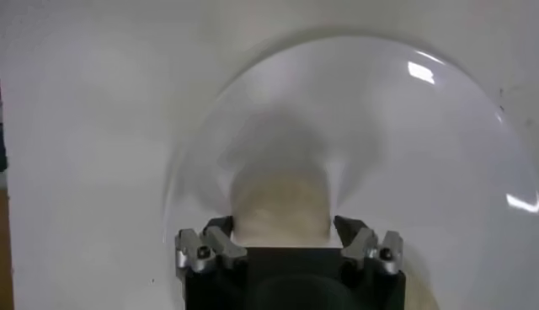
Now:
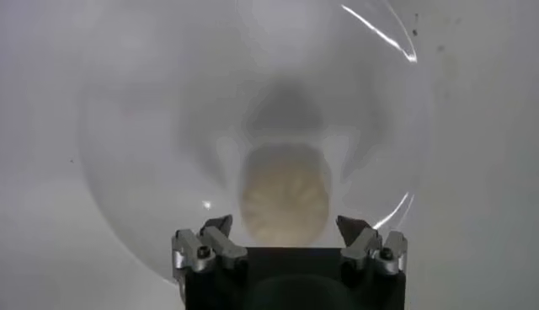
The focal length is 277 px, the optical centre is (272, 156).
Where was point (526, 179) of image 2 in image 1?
out of view
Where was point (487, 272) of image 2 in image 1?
out of view
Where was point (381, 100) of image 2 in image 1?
[477, 189]
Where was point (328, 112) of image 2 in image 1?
[422, 206]
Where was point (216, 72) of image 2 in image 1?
[303, 174]
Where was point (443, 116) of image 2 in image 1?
out of view
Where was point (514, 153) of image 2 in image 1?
out of view
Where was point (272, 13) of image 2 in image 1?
[361, 111]
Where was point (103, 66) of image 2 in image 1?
[185, 177]
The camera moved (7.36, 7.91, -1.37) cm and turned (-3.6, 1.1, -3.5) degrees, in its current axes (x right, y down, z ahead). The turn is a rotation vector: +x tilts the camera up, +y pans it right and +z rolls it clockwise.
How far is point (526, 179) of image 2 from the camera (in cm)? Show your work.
In image 1: out of view, so can't triangulate
Depth ≈ 28.8 cm
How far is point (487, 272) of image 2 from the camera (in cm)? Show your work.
In image 1: out of view, so can't triangulate
Depth ≈ 28.9 cm
